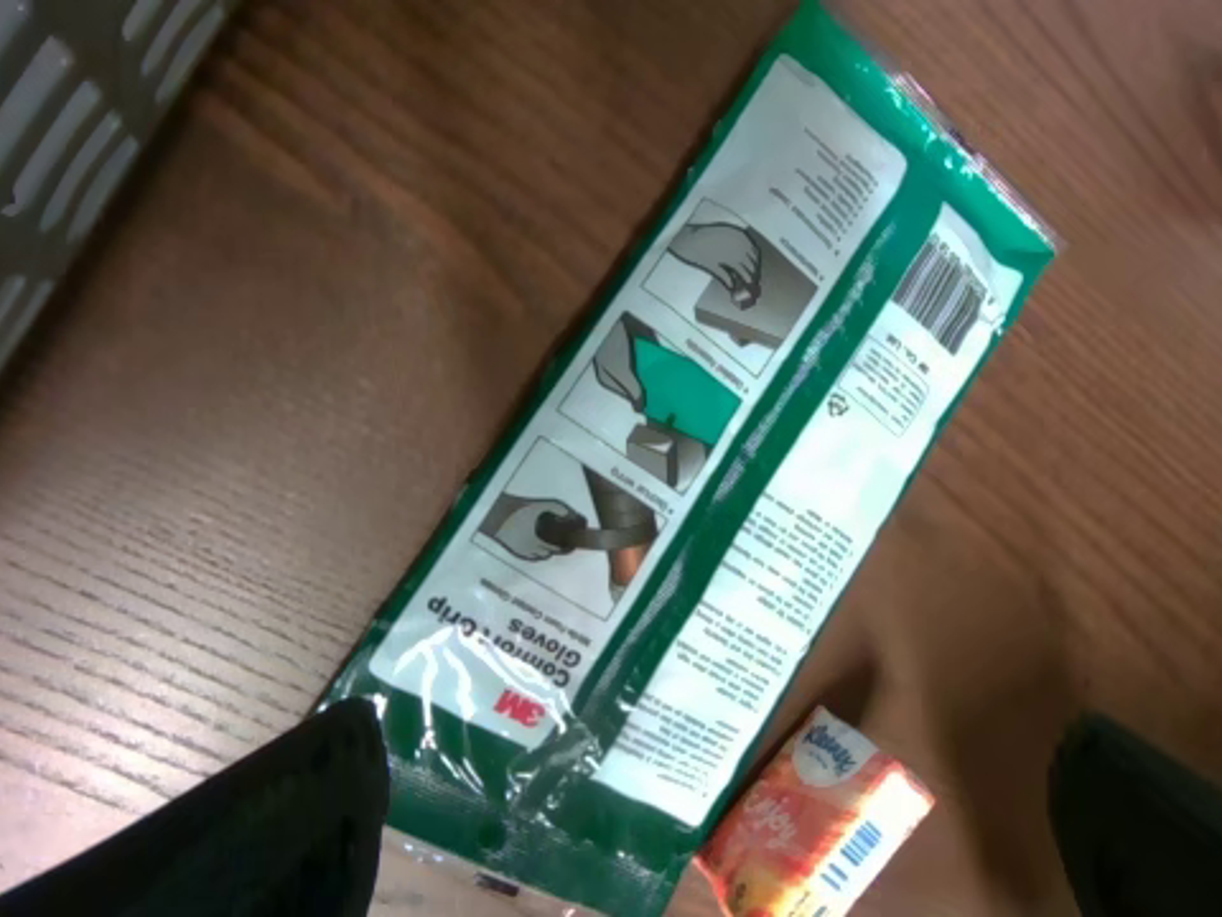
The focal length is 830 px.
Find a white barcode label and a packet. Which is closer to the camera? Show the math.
White barcode label: pixel (940, 294), depth: about 30.7 cm
Packet: pixel (579, 653), depth: about 26.6 cm
Compare the depths: 26.6 < 30.7
Answer: packet
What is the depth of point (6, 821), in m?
0.223
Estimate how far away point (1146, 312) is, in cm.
36.5
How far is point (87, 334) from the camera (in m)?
0.221
